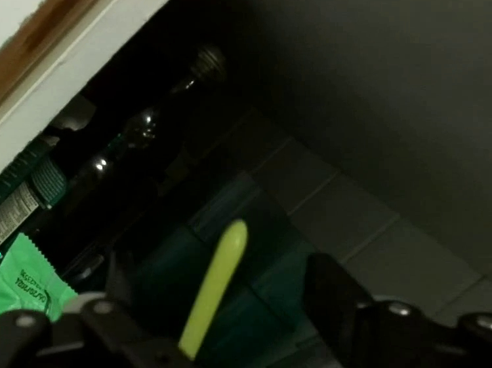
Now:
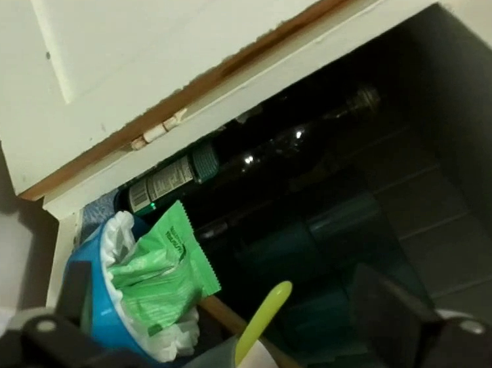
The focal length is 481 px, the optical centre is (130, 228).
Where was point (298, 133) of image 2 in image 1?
[148, 118]
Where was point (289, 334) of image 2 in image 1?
[209, 361]
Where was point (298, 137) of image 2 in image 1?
[149, 121]
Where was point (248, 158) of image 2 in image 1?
[100, 163]
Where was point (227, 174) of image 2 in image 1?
[80, 188]
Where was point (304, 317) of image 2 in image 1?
[220, 336]
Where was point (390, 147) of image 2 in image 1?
[244, 132]
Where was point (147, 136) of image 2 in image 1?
out of view
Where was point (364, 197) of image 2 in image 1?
[241, 176]
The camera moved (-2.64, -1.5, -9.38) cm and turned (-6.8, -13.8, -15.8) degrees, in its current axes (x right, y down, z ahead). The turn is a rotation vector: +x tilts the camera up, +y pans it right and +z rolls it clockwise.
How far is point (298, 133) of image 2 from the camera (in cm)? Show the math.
Same point in image 1: (148, 118)
Lens distortion: small
Without the rotation = (148, 118) rotated by (6.8, 13.8, 15.8) degrees = (310, 76)
Shift in y = 76 - 133 = -57 px
Pixels from centre = 76 - 228 = -152 px
Depth = (focal length · move down - pixels from centre · move ahead) / shift = (481 · (-1.5) - (-152) · (-9.38)) / (-57) = (-721.5 - 1425.76) / (-57) = -2147.26 / (-57) = 37.7 cm
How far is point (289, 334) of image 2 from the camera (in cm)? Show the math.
Same point in image 1: (209, 361)
Lens distortion: small
Without the rotation = (209, 361) rotated by (6.8, 13.8, 15.8) degrees = (296, 341)
Shift in x = 296 - 289 = 7 px, too small to triangulate
Depth ≈ 44.0 cm
